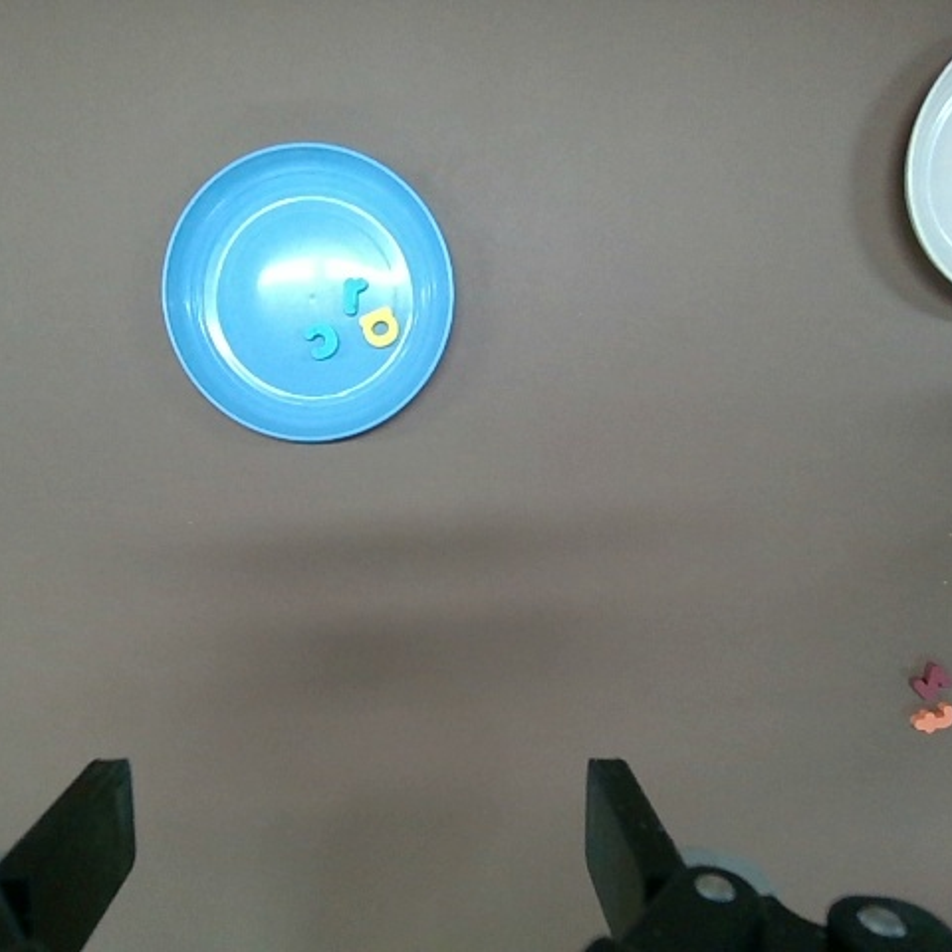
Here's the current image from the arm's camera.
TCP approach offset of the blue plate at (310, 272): 383 millimetres
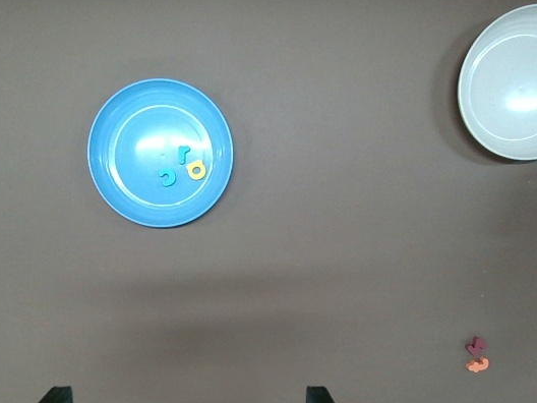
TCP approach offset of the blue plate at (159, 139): 397 millimetres
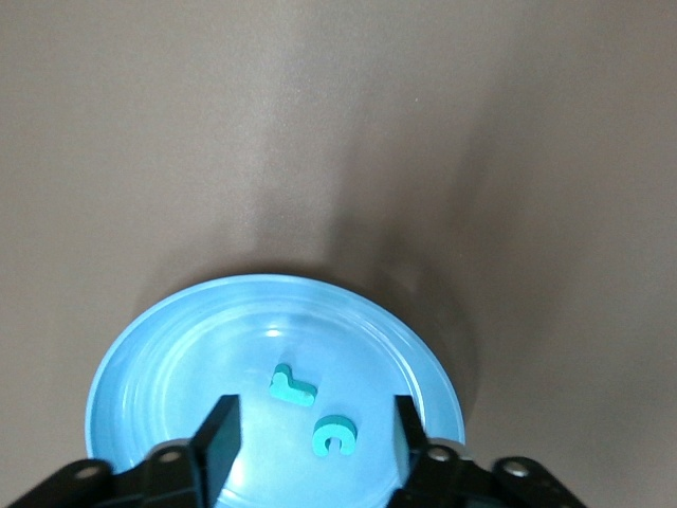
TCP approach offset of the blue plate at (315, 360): 52 millimetres
